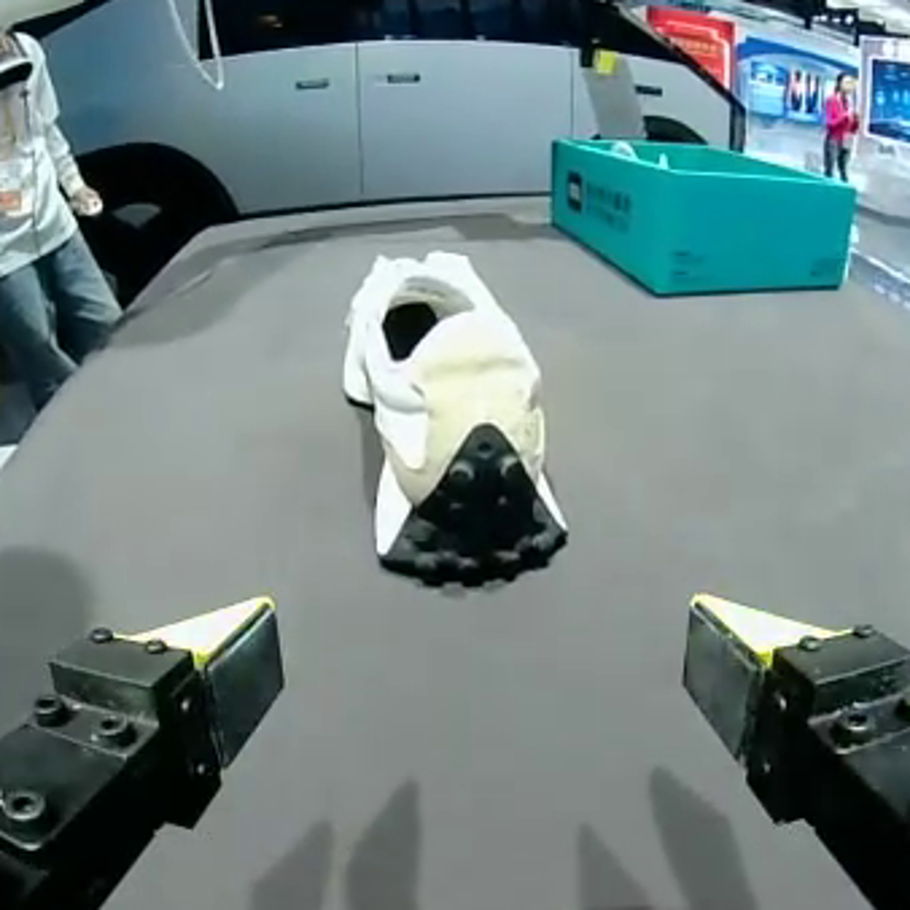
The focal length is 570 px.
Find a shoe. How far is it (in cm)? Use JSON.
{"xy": [453, 418], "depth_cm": 22.2}
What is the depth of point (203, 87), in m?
2.086
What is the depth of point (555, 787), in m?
0.170
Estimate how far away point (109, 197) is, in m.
2.154
